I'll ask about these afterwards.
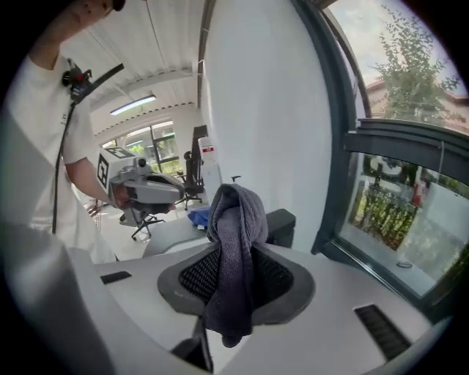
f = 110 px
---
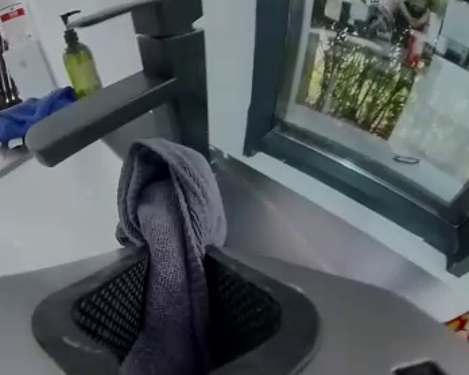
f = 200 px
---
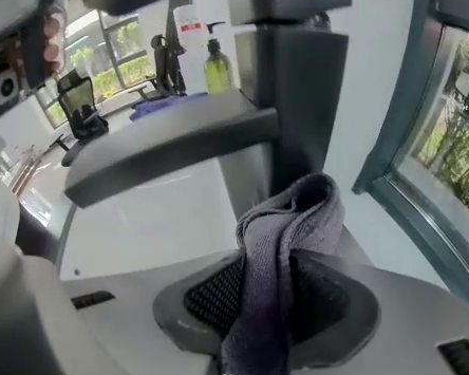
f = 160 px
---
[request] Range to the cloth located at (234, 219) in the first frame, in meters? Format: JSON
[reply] {"estimate_m": 0.108}
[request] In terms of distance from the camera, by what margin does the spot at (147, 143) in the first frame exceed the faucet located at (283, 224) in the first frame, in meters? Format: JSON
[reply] {"estimate_m": 3.216}
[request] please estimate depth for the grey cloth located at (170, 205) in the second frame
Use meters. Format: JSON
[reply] {"estimate_m": 0.100}
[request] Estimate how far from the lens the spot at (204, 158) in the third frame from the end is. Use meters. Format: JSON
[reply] {"estimate_m": 1.834}
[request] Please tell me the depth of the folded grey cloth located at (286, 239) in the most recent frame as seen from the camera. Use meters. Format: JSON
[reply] {"estimate_m": 0.094}
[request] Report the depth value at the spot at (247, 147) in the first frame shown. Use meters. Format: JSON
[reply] {"estimate_m": 0.604}
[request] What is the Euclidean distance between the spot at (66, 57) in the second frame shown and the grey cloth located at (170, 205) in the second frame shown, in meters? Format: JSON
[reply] {"estimate_m": 0.383}
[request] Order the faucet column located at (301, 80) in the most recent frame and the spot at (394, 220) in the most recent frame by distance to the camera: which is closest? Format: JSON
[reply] {"estimate": "faucet column located at (301, 80) in the most recent frame"}
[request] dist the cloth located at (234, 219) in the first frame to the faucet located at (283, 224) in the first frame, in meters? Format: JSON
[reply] {"estimate_m": 0.095}
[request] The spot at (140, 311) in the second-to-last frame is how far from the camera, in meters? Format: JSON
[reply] {"estimate_m": 0.094}
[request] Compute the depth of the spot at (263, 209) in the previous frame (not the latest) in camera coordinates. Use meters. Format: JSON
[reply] {"estimate_m": 0.212}
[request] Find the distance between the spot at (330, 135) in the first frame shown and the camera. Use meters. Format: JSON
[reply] {"estimate_m": 0.323}
